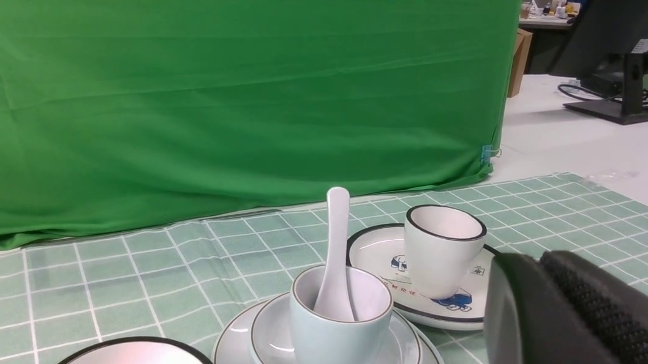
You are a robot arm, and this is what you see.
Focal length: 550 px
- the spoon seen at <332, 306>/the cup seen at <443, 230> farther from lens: cup
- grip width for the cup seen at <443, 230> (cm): 7.3
